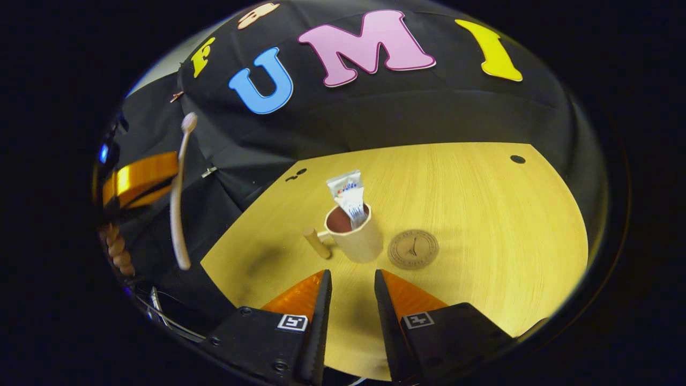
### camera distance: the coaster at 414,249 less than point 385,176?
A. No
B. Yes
B. Yes

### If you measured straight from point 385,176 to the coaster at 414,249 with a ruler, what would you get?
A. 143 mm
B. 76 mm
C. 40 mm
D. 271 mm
D. 271 mm

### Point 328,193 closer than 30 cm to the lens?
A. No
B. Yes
A. No

